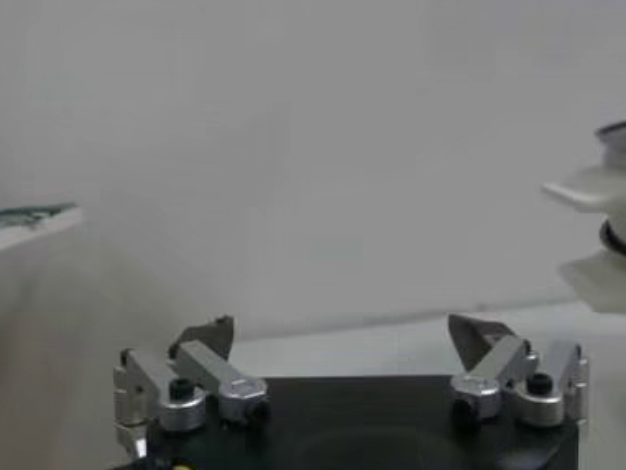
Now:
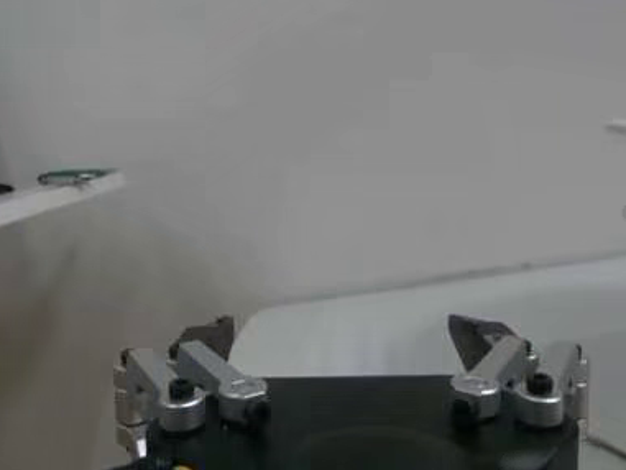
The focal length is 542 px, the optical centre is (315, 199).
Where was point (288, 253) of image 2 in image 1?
[247, 291]
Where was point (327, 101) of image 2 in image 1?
[289, 141]
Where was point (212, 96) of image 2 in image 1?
[175, 133]
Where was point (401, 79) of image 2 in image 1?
[361, 123]
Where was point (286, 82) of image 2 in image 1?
[249, 122]
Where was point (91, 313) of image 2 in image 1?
[46, 347]
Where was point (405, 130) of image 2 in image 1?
[364, 172]
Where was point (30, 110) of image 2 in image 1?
out of view
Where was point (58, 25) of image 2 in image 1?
[23, 58]
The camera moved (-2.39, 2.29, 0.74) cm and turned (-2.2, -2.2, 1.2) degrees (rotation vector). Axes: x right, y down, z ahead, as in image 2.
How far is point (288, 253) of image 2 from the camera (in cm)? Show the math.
Same point in image 1: (247, 291)
Lens distortion: small
Corrected for the turn = (247, 291) rotated by (2.2, 2.2, -1.2) degrees = (270, 271)
Shift in x = 270 - 288 = -18 px
Pixels from centre = 270 - 315 = -45 px
Depth = (focal length * move right - pixels from centre * move ahead) / shift = (542 * (-2.39) - (-45) * 0.74) / (-18) = (-1295.38 - (-33.3)) / (-18) = -1262.08 / (-18) = 70.1 cm
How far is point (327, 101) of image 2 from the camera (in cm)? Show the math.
Same point in image 1: (289, 141)
Lens distortion: small
Corrected for the turn = (289, 141) rotated by (2.2, 2.2, -1.2) degrees = (308, 120)
Shift in x = 308 - 327 = -19 px
Pixels from centre = 308 - 315 = -7 px
Depth = (focal length * move right - pixels from centre * move ahead) / shift = (542 * (-2.39) - (-7) * 0.74) / (-19) = (-1295.38 - (-5.18)) / (-19) = -1290.2 / (-19) = 67.9 cm
